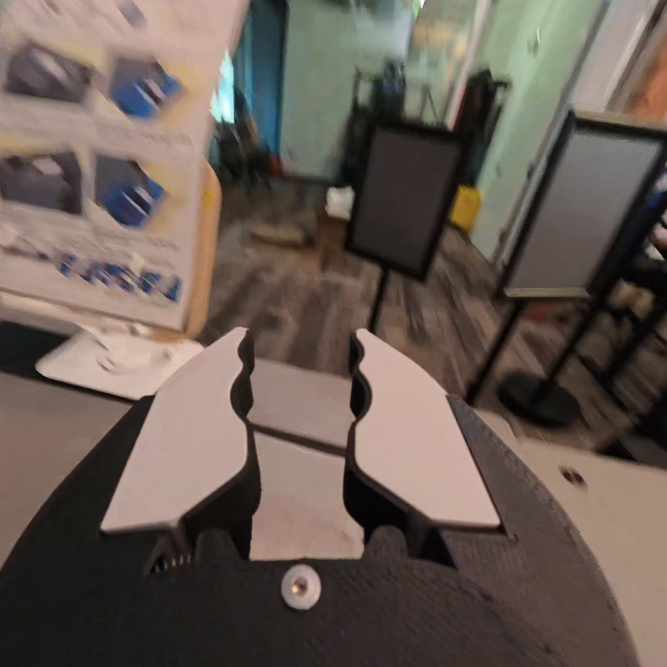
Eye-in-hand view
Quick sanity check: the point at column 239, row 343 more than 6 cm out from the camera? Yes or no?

yes

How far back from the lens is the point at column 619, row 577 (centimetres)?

44.1 cm

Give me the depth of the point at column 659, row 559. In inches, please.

18.7 in

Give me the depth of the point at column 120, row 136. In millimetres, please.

388 mm

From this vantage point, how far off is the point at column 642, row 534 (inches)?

19.8 in

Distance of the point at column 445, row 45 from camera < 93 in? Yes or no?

no

